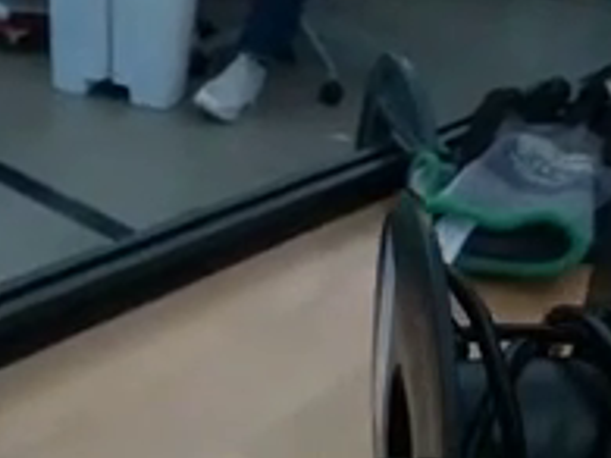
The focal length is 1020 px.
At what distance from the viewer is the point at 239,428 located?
1.077ft

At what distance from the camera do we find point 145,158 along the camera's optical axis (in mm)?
2527

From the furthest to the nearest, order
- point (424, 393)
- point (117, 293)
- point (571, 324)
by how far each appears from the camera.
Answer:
1. point (117, 293)
2. point (571, 324)
3. point (424, 393)

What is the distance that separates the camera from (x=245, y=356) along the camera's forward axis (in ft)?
1.209

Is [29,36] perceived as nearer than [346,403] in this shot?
No

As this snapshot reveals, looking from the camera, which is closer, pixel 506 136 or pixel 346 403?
pixel 346 403

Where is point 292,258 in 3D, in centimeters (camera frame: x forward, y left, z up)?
(44.1, 0.5, -1.4)

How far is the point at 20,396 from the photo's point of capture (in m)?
0.330

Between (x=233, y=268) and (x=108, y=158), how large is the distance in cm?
212.5

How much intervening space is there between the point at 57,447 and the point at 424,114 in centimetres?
29.3

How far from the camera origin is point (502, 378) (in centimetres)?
13.0

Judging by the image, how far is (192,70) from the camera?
3.008 m

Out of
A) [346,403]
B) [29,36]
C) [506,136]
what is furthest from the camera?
[29,36]

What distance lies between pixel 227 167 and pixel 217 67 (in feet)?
1.952

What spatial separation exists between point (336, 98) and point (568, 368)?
2.953m

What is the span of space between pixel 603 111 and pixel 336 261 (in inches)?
8.68

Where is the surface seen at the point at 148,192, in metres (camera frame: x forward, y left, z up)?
(2.342, 0.351, 0.076)

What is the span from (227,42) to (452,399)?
3.042 meters

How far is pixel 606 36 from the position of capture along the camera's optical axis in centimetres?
376.3

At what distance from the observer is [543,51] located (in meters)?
3.449

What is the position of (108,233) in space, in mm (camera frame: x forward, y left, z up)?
(2130, 404, -14)

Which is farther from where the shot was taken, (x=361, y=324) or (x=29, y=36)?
(x=29, y=36)

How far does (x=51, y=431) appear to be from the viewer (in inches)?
12.44
